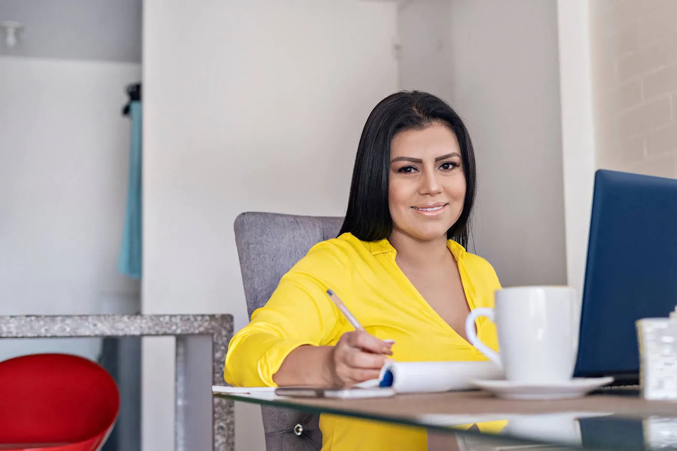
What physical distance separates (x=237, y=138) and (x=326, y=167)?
434mm

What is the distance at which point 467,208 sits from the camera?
5.43ft

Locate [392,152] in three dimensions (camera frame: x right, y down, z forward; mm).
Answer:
(112, -149, 1507)

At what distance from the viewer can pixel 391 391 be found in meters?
0.76

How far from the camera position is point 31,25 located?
3961mm

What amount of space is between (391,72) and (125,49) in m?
1.76

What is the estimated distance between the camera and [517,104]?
8.81ft

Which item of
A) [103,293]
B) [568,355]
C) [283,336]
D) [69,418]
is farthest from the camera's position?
[103,293]

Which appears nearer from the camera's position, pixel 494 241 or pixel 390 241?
pixel 390 241

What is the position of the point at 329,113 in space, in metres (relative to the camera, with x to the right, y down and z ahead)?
(-0.04, -0.53, 3.47)

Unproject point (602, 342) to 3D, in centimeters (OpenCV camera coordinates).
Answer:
(30, 13, 82)

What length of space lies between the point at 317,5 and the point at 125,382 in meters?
2.47

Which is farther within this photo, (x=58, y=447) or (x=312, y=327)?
(x=58, y=447)

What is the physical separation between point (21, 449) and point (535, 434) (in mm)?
1498

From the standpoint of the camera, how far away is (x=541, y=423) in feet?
1.68

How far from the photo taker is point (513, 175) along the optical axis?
270 centimetres

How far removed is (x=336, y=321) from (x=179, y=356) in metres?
0.68

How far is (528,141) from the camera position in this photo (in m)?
2.60

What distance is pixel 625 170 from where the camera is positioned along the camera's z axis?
220 cm

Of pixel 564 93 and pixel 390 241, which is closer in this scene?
pixel 390 241

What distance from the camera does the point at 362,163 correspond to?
1.52 m

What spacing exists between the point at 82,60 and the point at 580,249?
11.6 feet

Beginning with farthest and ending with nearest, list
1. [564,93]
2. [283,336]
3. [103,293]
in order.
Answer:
[103,293] → [564,93] → [283,336]
